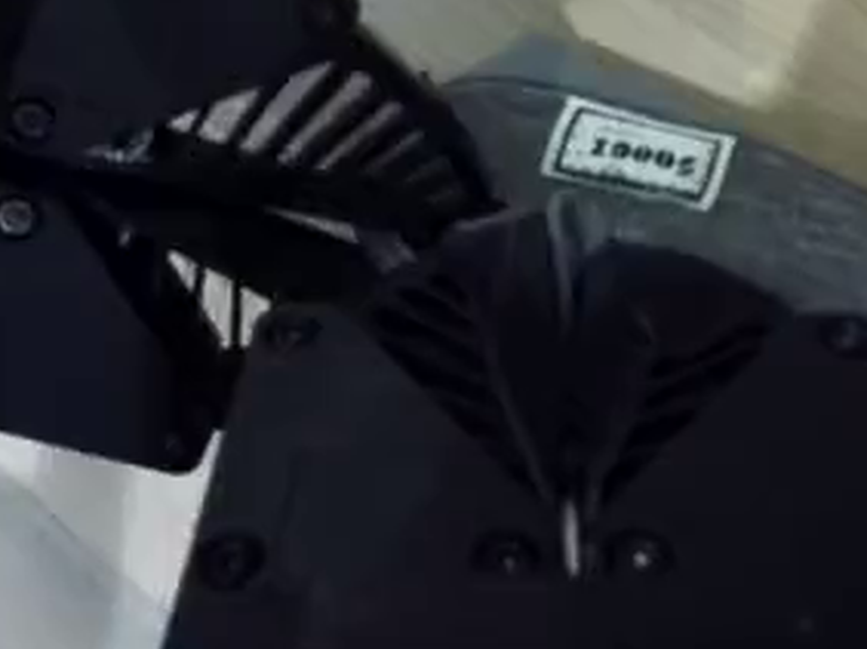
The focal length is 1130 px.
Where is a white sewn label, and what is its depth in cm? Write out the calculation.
Pixel: (625, 152)
Edges: (554, 135), (722, 174)
Span in pixels = sqrt((722 - 554)**2 + (174 - 135)**2) = 172 px
Real span ~ 3.5 cm
Distance from the camera = focal length * real span / span in pixels = 1130 * 3.5 / 172 = 23.0 cm
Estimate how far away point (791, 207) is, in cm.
22.3
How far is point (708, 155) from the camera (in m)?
0.228
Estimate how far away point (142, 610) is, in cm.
33.2
